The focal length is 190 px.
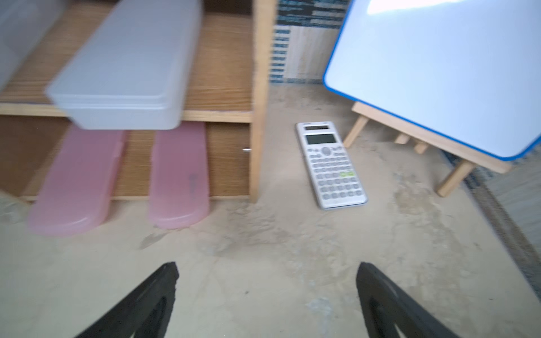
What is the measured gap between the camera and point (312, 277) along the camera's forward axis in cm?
25.4

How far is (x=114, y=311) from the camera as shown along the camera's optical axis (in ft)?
0.21

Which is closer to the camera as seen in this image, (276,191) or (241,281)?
(241,281)

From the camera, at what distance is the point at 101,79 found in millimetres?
125

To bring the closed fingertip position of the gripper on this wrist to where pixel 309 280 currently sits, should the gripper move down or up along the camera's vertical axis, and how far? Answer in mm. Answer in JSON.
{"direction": "down", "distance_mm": 88}

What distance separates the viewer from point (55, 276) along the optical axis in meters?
0.23

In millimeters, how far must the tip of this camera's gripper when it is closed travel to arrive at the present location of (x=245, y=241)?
184

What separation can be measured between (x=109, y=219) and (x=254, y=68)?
29.3 centimetres

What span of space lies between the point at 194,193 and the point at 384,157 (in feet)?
1.17

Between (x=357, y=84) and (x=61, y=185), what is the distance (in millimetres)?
452

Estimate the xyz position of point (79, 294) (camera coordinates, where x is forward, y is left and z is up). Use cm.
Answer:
(22.2, 22.0, -13.9)

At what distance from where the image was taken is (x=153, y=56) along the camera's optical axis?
0.14 metres

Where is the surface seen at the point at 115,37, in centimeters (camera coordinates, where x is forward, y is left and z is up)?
(15.1, 12.1, 9.7)

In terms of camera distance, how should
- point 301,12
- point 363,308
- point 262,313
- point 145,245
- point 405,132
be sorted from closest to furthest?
point 363,308 → point 262,313 → point 145,245 → point 405,132 → point 301,12

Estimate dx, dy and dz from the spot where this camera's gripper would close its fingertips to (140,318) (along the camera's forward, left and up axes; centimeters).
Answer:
(-2.4, 4.8, -0.2)

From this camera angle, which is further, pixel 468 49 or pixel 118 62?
pixel 468 49

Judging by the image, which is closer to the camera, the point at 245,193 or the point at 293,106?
the point at 245,193

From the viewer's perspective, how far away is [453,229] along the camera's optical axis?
31.1 centimetres

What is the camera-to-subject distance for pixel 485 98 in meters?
0.26

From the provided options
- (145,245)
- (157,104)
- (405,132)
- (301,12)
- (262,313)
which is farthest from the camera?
(301,12)

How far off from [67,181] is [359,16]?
18.17 inches

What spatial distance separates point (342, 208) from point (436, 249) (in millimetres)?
149

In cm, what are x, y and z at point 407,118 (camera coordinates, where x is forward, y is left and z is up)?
(30.5, -22.6, 7.5)

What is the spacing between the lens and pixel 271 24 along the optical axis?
109 millimetres

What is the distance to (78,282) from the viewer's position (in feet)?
0.75

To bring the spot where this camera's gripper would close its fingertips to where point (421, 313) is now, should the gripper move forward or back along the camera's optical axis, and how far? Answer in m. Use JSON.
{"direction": "back", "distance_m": 0.031}

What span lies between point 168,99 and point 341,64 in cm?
29.0
